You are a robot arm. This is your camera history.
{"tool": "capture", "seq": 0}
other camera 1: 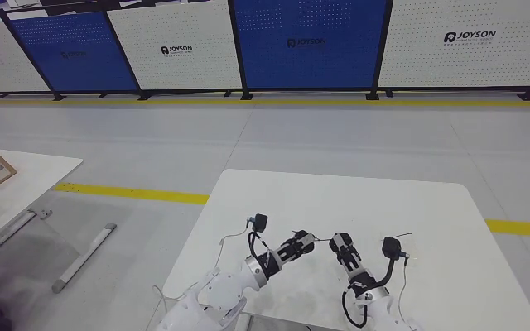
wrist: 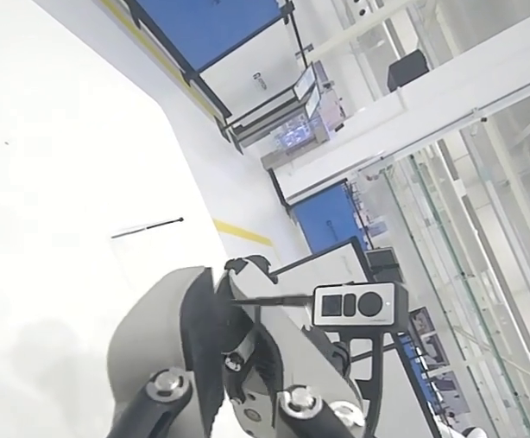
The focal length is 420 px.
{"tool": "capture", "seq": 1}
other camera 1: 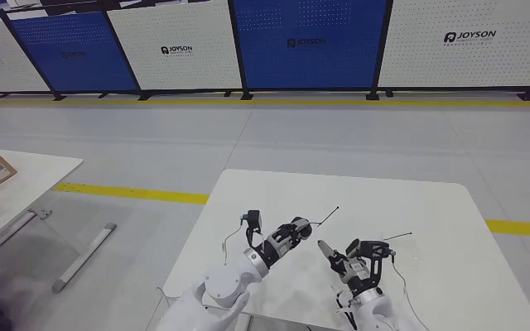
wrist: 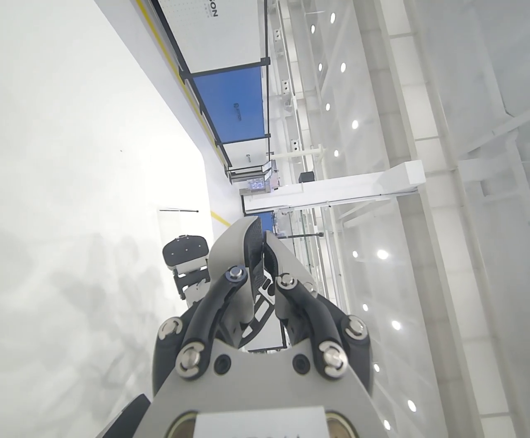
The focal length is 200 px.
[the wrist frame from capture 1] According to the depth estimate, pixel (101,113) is twenty-six centimetres from the camera.
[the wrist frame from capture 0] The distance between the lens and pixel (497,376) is four hundred twenty-eight centimetres.
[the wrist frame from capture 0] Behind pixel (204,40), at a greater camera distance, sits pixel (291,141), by one hundred ten centimetres.
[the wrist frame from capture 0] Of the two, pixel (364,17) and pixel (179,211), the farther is pixel (364,17).
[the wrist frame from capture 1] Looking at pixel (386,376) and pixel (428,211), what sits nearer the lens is pixel (428,211).
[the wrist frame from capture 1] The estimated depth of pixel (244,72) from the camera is one hundred ninety-eight centimetres.
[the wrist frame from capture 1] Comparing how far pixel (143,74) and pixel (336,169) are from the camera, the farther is pixel (336,169).
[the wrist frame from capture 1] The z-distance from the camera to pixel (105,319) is twenty-three centimetres.
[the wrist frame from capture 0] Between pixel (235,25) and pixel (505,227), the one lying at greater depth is pixel (505,227).
